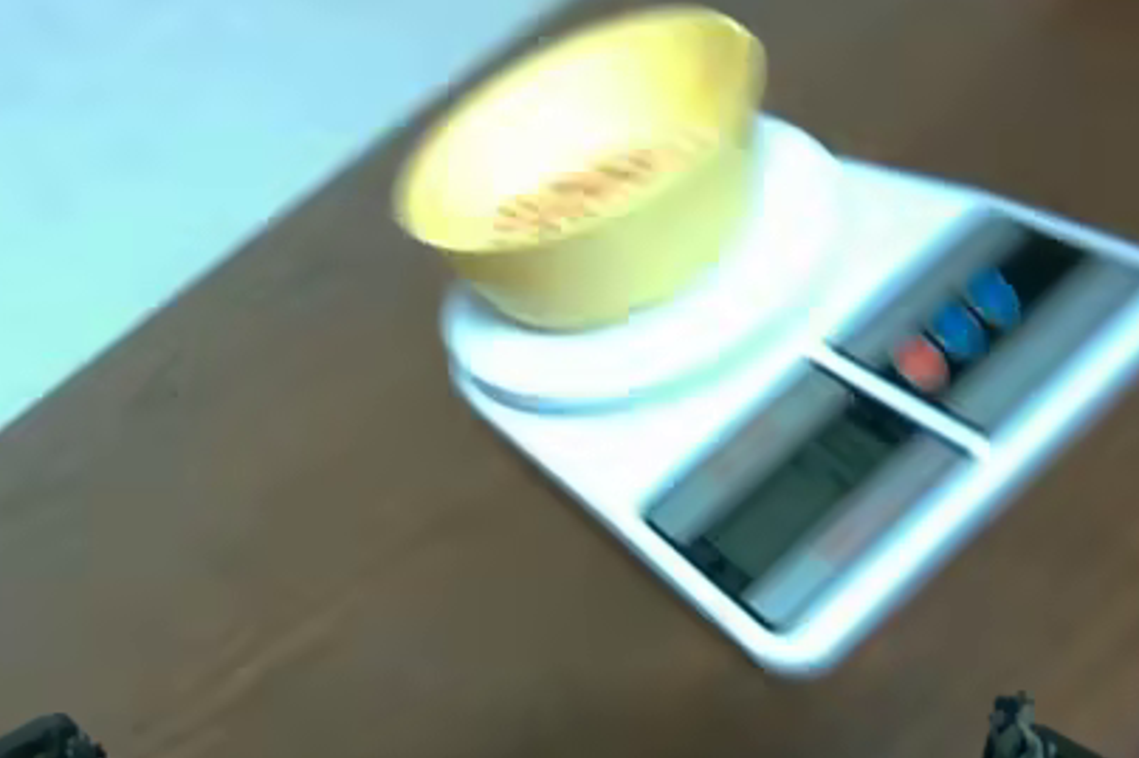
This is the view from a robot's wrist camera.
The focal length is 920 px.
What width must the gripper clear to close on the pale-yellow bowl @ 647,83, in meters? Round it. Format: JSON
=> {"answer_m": 0.11}
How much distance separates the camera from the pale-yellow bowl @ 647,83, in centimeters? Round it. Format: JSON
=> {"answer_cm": 32}
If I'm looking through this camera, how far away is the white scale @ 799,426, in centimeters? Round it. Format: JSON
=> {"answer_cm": 25}
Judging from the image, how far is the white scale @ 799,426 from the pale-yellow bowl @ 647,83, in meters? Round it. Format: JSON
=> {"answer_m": 0.14}
